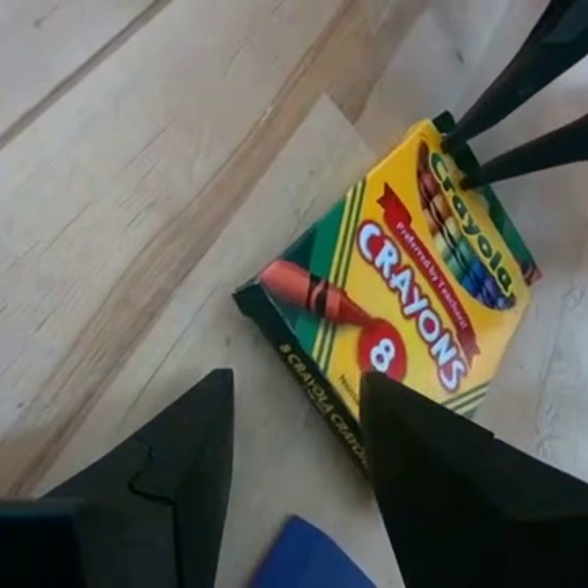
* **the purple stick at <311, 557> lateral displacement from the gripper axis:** right by 3 millimetres
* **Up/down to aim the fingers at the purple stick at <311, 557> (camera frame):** down
